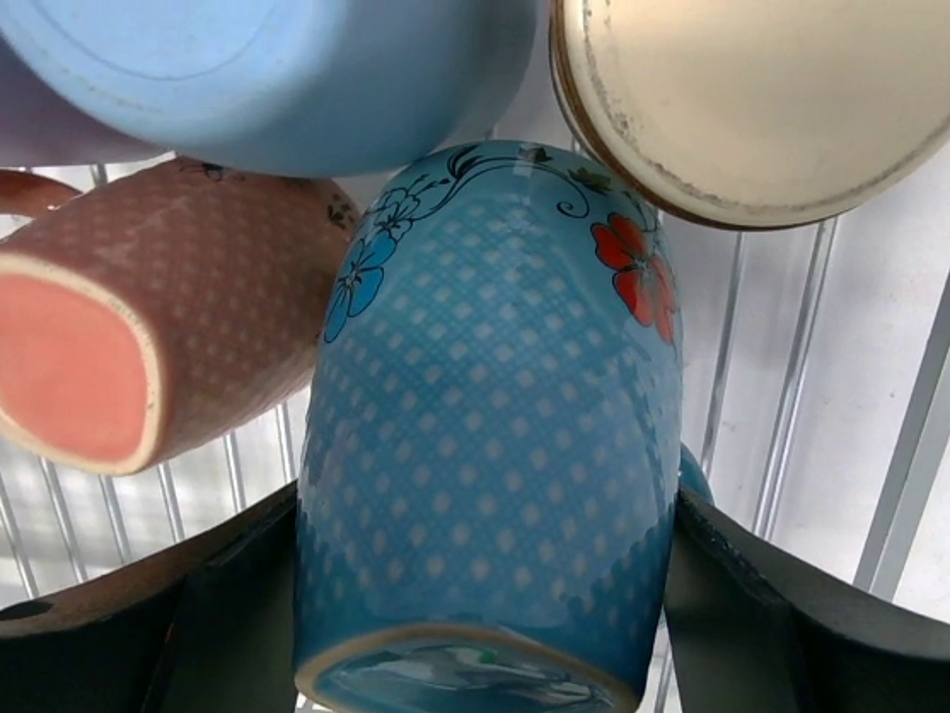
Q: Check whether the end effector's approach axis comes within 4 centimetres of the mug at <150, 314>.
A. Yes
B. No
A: B
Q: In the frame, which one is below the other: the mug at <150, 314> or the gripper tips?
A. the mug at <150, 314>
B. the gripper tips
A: B
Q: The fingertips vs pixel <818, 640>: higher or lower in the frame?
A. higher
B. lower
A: A
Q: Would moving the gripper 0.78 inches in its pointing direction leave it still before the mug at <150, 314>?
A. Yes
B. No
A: B
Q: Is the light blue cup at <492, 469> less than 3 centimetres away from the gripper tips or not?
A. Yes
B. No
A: B
